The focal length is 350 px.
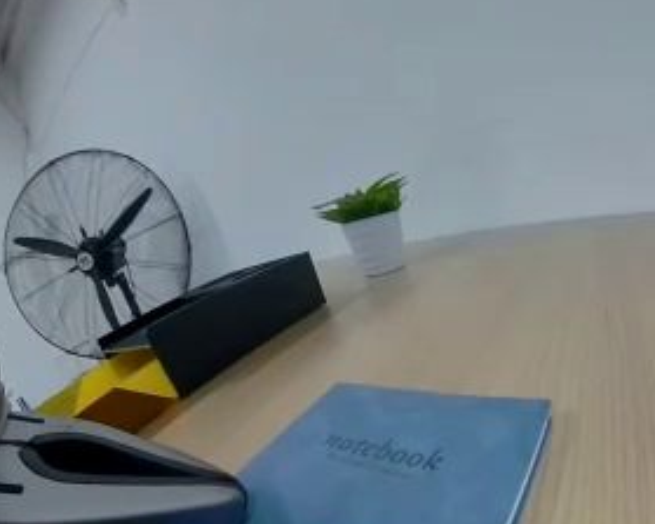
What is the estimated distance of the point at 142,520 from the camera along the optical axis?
0.319ft

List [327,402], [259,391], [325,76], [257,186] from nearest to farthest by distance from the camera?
[327,402]
[259,391]
[325,76]
[257,186]

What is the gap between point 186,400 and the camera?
1.123 ft

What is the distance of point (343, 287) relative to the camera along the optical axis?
0.594 m

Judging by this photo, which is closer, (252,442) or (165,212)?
(252,442)

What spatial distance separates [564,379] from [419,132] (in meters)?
0.761

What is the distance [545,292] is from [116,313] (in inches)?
58.85

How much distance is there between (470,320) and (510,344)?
65mm

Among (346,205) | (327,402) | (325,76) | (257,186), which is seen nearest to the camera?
(327,402)

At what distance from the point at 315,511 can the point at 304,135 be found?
3.305 ft

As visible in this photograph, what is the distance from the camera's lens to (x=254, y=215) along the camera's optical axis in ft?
4.052

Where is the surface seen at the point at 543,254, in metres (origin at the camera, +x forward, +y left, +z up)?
(0.432, -0.288, 0.023)

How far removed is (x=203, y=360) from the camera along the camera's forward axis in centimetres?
37.3

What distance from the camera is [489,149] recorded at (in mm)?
734

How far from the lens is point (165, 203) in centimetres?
131.5

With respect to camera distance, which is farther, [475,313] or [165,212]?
[165,212]

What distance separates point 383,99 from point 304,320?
2.045ft

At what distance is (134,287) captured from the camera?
1.409 metres

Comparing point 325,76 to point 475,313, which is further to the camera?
point 325,76

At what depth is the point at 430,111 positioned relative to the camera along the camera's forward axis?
0.795m

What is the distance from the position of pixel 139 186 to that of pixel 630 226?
143.3 cm

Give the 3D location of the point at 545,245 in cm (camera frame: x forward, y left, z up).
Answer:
(48.0, -32.2, 4.0)

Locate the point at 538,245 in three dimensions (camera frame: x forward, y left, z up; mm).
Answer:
(493, -318, 40)
